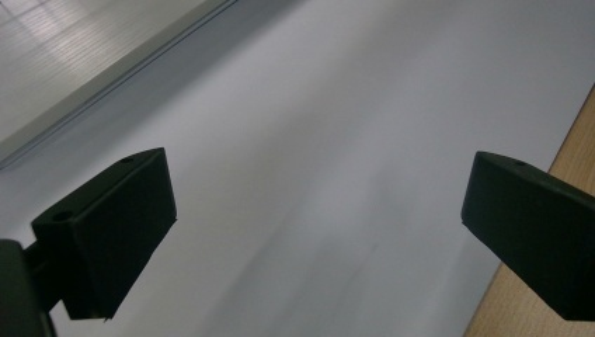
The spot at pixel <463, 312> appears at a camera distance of 4.8 inches.
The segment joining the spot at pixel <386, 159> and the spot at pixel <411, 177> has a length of 0.6 inches.
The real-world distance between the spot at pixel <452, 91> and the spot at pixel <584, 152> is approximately 2.8 inches.
